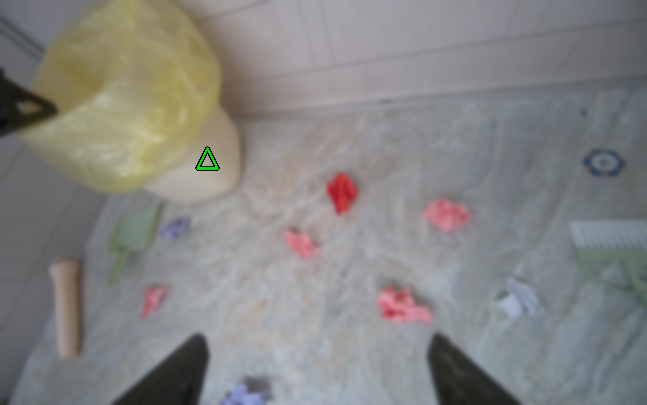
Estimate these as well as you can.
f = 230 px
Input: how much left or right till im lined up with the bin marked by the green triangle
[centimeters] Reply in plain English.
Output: For the bin marked by the green triangle: 19.6 centimetres to the left.
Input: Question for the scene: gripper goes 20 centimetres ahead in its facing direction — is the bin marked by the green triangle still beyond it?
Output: Yes
